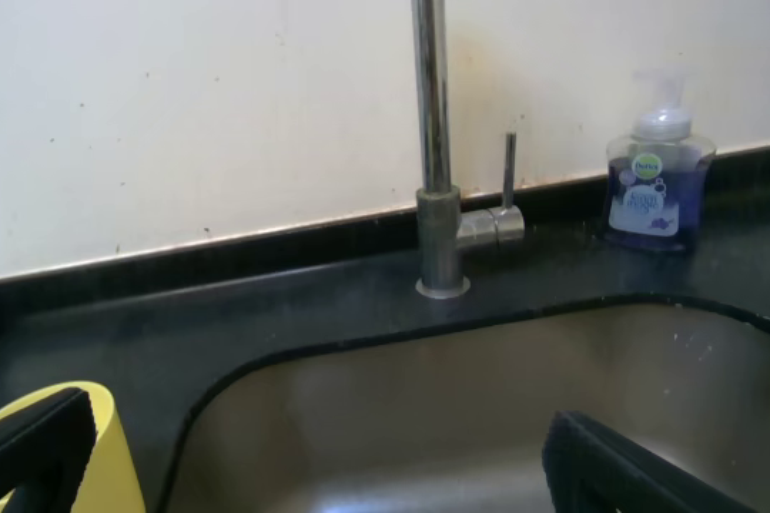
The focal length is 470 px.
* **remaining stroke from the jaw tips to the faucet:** 0.313 metres
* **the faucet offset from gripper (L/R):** Right by 0.141 metres
